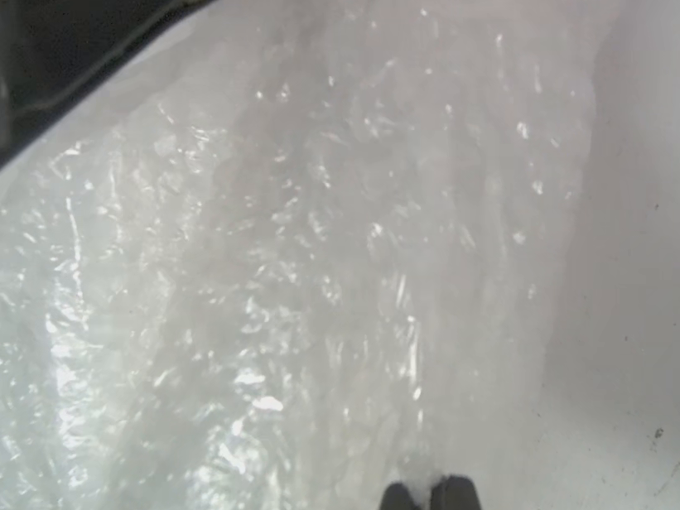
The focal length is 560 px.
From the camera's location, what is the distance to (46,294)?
176mm

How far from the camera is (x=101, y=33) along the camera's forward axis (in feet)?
0.35

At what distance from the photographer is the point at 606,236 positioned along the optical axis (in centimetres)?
16.1

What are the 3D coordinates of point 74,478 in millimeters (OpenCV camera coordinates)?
(-79, 61, 181)

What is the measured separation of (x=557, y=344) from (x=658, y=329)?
0.03 metres

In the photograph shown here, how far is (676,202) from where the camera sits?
15.7 cm

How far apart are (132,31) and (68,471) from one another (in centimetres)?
13.1

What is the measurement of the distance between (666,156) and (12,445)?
0.714 feet

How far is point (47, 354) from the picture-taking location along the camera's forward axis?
179 mm

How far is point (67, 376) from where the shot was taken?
17.9 cm

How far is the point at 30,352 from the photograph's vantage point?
0.18 metres

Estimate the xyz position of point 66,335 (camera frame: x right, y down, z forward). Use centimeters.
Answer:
(-8.1, 2.1, 17.7)

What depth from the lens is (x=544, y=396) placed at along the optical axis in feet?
0.54

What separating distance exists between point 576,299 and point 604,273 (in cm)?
1.1

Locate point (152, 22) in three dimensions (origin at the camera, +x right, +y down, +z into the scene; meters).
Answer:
(-0.038, -0.045, 0.114)

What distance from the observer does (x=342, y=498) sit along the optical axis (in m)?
0.16
